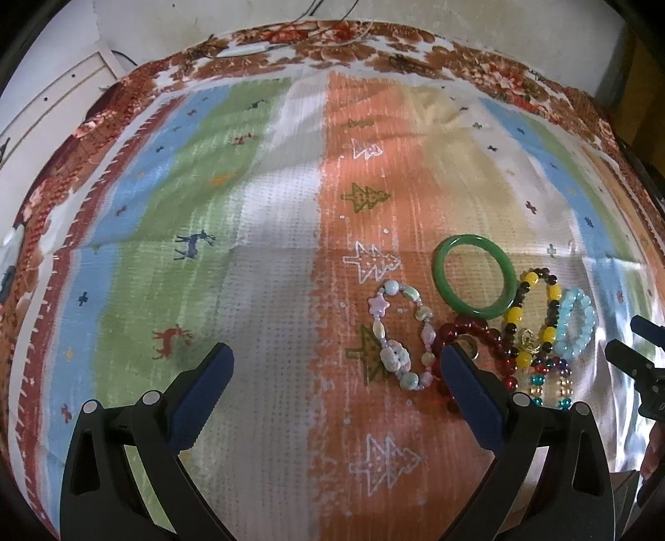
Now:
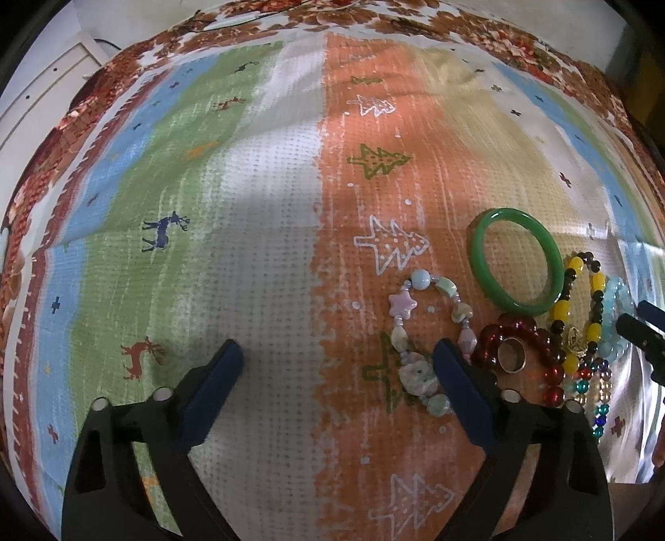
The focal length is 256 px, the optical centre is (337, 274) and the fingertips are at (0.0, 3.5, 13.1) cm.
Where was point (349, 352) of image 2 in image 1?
[336, 336]
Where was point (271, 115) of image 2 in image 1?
[280, 153]
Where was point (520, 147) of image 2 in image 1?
[488, 180]
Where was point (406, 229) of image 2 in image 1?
[383, 252]
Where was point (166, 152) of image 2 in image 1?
[191, 178]
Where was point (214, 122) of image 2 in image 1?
[231, 155]
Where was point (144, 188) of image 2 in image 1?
[174, 208]
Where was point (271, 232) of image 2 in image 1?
[280, 250]
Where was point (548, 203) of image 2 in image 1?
[508, 228]
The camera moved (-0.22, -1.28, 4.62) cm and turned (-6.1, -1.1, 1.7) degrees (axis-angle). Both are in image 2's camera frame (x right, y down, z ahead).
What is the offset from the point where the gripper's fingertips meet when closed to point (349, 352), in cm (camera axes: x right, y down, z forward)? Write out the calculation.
Same point in image 1: (336, 336)
Lens distortion: small
Without the rotation = (336, 336) rotated by (6.1, 1.1, -1.7) degrees = (342, 308)
Parallax in y = 308 - 352 = -44 px
Pixels from centre = 308 - 274 = 34 px
Depth = (focal length × move down - pixels from centre × move ahead) / parallax = (256 × (-1.28) - 34 × 4.62) / (-44) = (-327.68 - 157.08) / (-44) = -484.76 / (-44) = 11.0 cm
Right of the camera = (x - centre x) × depth / focal length = (349 - 337) × 11.0 / 256 = 0.5 cm
Down from the camera = (y - centre y) × depth / focal length = (352 - 274) × 11.0 / 256 = 3.4 cm
From the fingertips = (right, down, depth) - fingertips = (0.5, 3.4, 11.0) - (0.0, 3.5, 13.1) = (0.5, -0.1, -2.1) cm
Is that point where the fingertips would close? yes
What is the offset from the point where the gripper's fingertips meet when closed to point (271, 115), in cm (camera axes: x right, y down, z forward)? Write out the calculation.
Same point in image 1: (280, 153)
Lens distortion: too large to triangulate
Depth ≈ 18.6 cm
Right of the camera ≈ -5.7 cm
Down from the camera ≈ -13.9 cm
From the fingertips = (right, down, depth) - fingertips = (-5.7, -13.9, 18.6) - (0.0, 3.5, 13.1) = (-5.7, -17.4, 5.5) cm
Is that point where the fingertips would close? no
